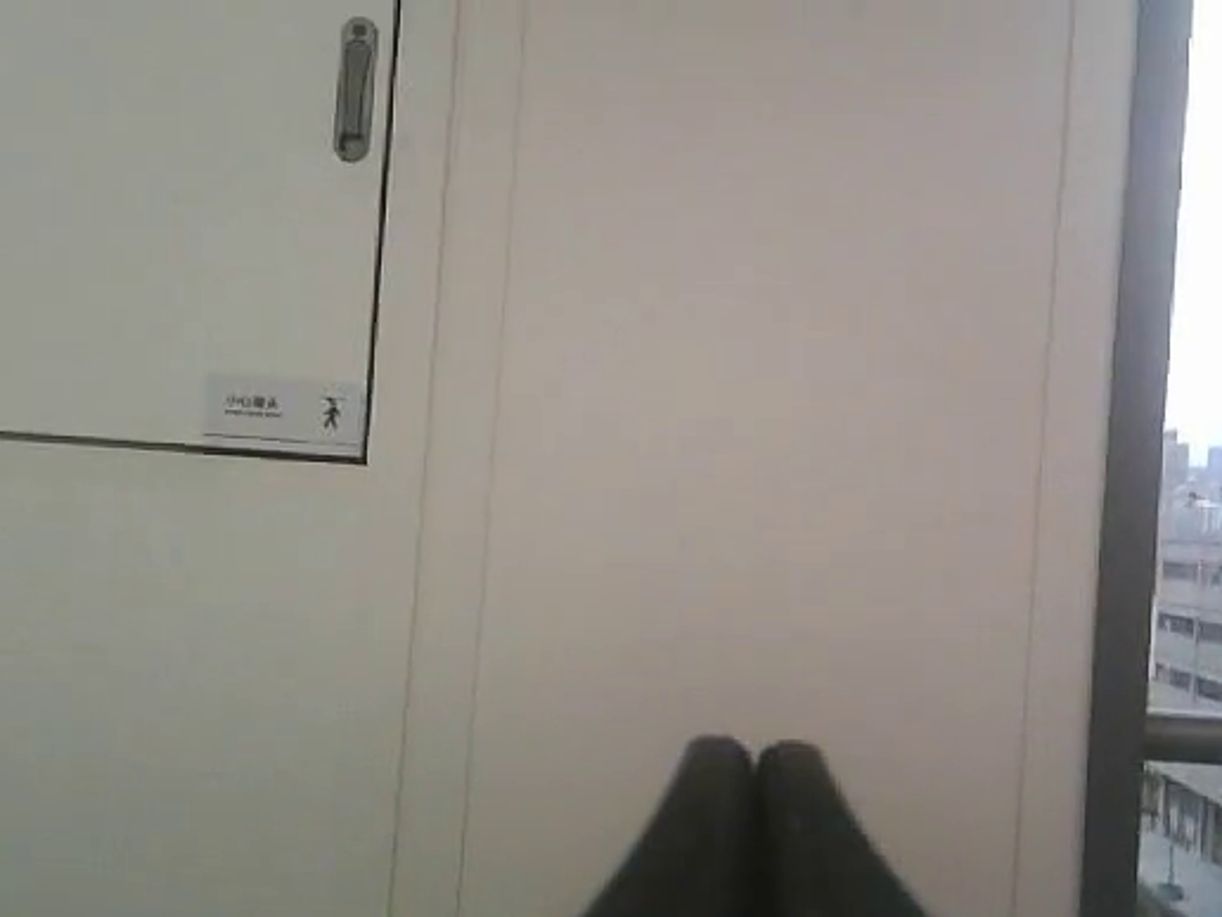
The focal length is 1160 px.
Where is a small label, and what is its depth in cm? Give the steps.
Pixel: (261, 413)
Edge pixels: (206, 408), (362, 421)
Size in the image = √((362 − 206)² + (421 − 408)²) = 157 px
True size ≈ 10.1 cm
Distance = focal length × true size / size in the image = 1160 × 10.1 / 157 = 74.6 cm
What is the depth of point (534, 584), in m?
0.794
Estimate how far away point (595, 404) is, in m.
0.790
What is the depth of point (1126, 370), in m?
0.807
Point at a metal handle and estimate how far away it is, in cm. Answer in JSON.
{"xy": [361, 36], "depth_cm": 77.7}
